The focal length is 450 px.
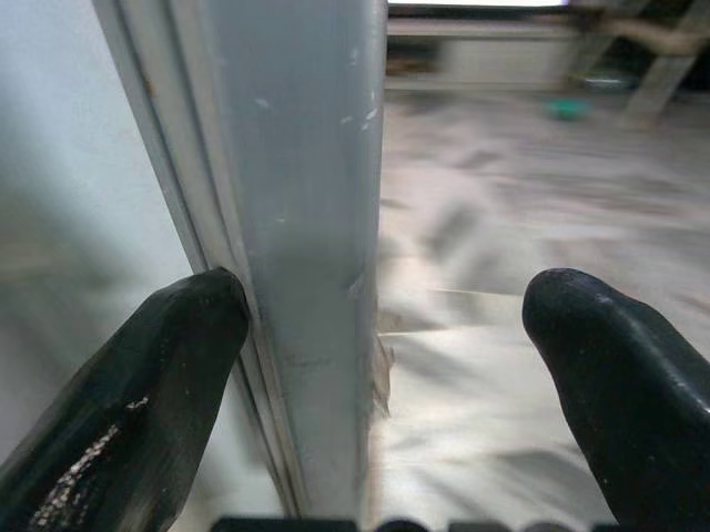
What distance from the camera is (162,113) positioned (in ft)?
0.26

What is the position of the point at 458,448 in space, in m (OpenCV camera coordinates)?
(0.192, 0.344, 0.854)

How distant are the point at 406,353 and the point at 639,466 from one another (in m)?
0.95

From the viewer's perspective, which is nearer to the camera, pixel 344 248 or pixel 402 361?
pixel 344 248

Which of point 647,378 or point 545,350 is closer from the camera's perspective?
point 647,378

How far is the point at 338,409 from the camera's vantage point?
13.9 centimetres

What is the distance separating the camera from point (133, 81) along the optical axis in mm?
77

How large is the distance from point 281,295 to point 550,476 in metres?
0.90

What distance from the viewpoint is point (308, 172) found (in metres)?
0.08

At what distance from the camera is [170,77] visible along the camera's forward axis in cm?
7.3

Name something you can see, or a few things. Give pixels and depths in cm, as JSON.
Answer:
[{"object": "fridge door", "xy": [301, 222], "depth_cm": 8.6}]

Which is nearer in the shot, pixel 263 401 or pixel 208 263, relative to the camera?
pixel 208 263

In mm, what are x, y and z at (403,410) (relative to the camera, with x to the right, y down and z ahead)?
(91, 287, 903)

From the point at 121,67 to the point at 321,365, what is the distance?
8.1cm

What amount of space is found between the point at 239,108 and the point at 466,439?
90.1cm

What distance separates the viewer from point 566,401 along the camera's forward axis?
0.283 feet

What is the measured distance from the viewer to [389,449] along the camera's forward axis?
2.788 ft

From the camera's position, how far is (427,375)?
37.71 inches
